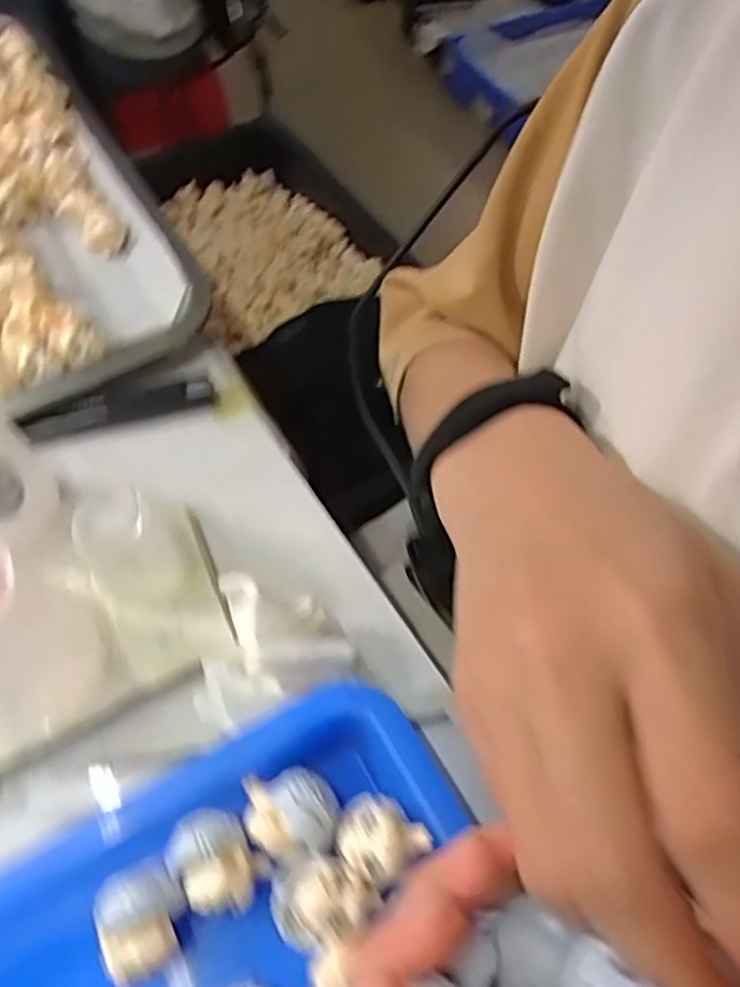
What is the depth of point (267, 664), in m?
0.236
